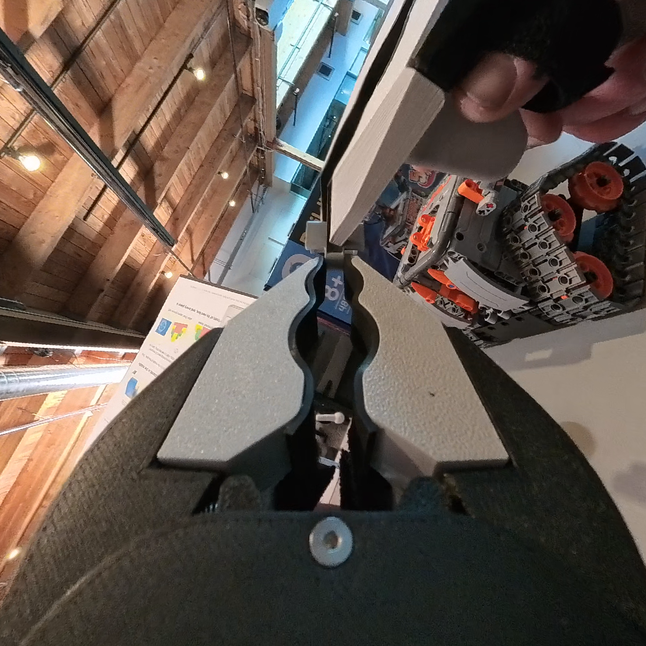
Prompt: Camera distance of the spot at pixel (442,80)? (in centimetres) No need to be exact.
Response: 9cm

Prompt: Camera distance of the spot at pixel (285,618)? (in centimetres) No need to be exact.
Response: 5cm

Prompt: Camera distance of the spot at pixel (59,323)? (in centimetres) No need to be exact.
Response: 358cm

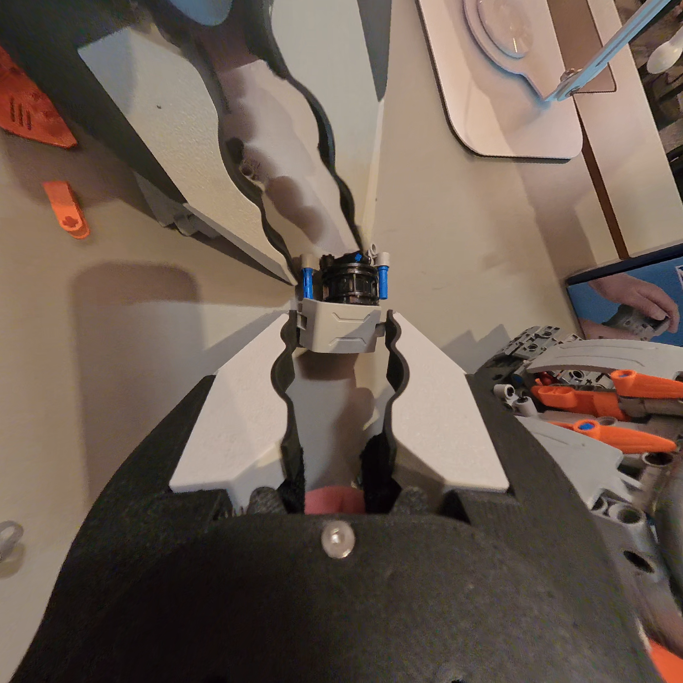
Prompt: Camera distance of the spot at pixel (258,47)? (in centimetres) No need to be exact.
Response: 9cm

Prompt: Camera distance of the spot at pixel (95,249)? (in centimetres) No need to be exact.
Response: 13cm

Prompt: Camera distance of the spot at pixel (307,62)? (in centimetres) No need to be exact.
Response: 8cm

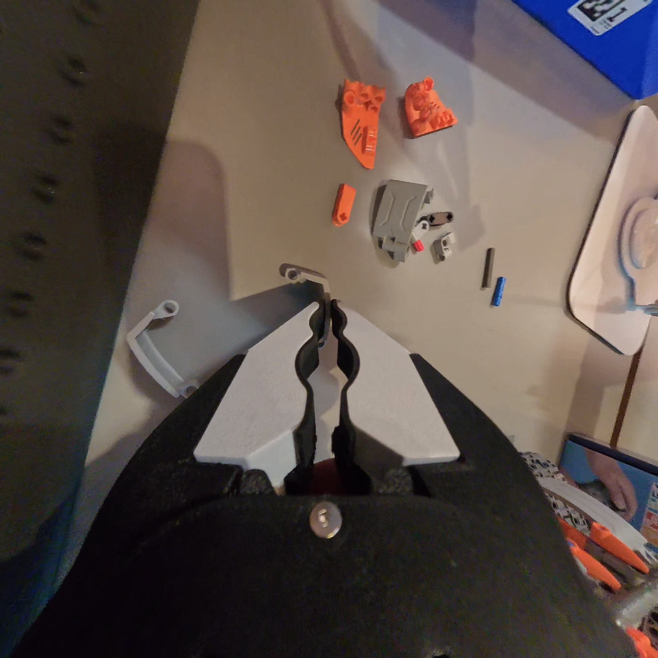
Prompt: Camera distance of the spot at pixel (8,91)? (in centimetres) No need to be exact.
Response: 9cm

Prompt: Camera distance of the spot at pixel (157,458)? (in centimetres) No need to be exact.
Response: 6cm

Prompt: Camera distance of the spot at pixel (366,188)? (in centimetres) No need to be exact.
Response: 17cm

